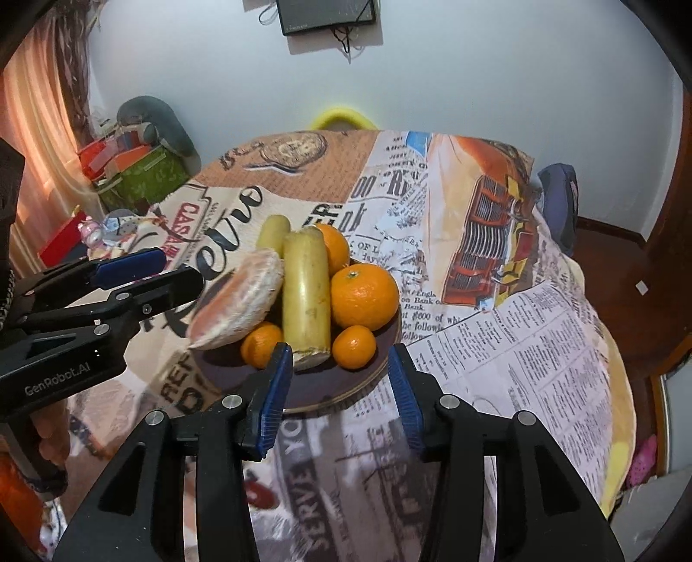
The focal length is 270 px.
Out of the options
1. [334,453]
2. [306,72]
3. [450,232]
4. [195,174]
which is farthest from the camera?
[195,174]

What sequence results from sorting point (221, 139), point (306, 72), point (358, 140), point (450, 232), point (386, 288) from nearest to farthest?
point (386, 288) → point (450, 232) → point (358, 140) → point (306, 72) → point (221, 139)

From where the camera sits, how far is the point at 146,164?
41.87 inches

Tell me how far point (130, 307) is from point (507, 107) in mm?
1358

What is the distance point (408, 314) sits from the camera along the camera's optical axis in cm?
23.5

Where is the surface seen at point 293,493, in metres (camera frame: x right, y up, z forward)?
(-0.031, -0.143, 0.143)

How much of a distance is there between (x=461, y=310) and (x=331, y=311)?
11.8 cm

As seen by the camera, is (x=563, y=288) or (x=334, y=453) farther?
(x=563, y=288)

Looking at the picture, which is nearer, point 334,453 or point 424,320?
point 334,453

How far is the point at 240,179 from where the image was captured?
430mm

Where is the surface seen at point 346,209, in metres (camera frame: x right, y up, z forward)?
(0.011, 0.108, 0.364)

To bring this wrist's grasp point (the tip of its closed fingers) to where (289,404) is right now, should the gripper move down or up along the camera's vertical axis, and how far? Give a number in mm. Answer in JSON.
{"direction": "down", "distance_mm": 45}

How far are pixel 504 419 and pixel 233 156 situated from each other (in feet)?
1.856

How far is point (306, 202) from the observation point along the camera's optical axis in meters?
0.390

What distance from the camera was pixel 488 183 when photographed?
0.328 metres

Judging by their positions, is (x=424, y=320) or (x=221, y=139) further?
(x=221, y=139)

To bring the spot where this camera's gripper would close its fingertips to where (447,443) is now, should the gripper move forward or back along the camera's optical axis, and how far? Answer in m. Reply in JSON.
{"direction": "back", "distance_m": 0.067}

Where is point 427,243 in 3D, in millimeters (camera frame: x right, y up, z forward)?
(101, 48, 288)

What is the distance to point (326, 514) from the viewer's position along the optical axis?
0.133 m

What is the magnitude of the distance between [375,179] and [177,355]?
361mm

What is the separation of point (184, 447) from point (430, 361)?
0.186 metres

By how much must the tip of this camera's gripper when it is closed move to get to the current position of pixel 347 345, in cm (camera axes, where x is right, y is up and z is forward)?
(0.5, -0.6, 6.1)

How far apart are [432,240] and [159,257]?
26.9 centimetres

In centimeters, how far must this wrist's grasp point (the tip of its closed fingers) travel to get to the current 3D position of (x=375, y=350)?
7.0

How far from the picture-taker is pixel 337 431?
6.80 inches

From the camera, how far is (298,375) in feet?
0.665

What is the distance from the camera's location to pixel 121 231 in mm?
545
